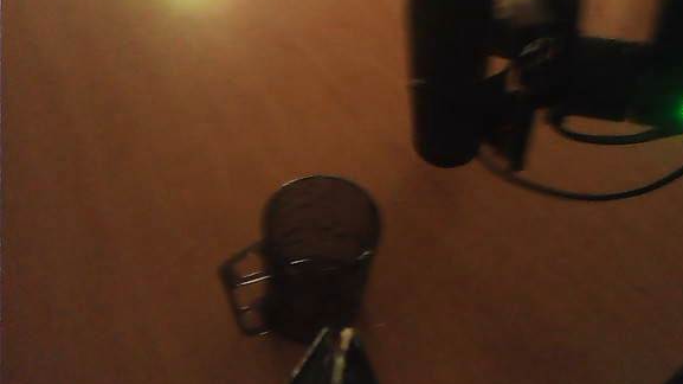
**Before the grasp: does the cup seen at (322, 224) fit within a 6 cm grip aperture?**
no

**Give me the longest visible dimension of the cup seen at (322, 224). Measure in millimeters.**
117 mm

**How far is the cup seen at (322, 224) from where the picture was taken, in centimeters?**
38.7 cm

